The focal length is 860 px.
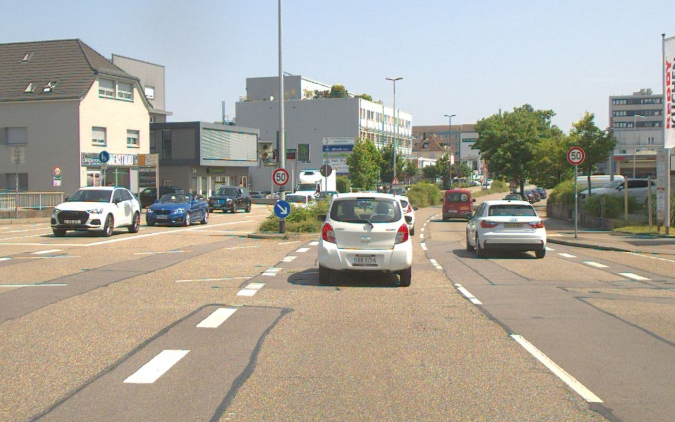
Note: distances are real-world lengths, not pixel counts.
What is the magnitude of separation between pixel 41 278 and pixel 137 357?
7574mm

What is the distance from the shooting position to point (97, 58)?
218 feet

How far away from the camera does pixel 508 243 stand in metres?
21.0

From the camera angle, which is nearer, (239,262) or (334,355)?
(334,355)

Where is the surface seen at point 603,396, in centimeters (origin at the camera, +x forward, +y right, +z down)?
(680, 208, 138)

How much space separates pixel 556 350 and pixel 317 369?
2.64m

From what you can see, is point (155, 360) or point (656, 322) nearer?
point (155, 360)

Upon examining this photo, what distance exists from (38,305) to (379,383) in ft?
20.0

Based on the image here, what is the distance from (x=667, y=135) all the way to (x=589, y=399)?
28623 millimetres

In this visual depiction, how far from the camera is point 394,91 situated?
71.3m

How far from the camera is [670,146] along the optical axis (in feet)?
98.9

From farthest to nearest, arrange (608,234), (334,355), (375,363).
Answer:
1. (608,234)
2. (334,355)
3. (375,363)

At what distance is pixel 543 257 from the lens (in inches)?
843

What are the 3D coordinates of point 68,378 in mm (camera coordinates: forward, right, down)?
(7088, -2211, 1311)

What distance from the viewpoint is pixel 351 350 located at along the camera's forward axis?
8575 mm

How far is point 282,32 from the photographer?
29272mm

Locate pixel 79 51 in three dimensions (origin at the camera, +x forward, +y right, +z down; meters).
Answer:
(65.36, -19.68, -11.62)

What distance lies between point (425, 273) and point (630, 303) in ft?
17.0

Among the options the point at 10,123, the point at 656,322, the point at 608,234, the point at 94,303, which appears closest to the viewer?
the point at 656,322

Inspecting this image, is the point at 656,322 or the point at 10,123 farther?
the point at 10,123

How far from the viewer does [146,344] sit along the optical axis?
347 inches

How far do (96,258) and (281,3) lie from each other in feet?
42.8

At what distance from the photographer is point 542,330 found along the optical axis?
10.1m
